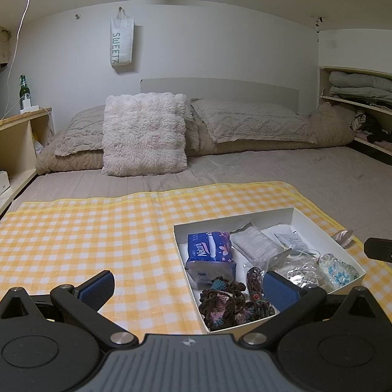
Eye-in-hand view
Estimate the distance between the camera and the green bottle @ (24, 90). I need it in centimetres. Number only.
Answer: 91.8
Estimate the distance between the camera and the blue floral pouch @ (338, 269). I need it in centimetres. Number only.
Answer: 33.3
Estimate the distance between the camera and the spot at (102, 280). I need it in centimetres. Number only.
Answer: 11.0
Estimate the distance between the camera and the yellow checked cloth @ (83, 235). I need it in centimetres. Number only.
Answer: 50.7
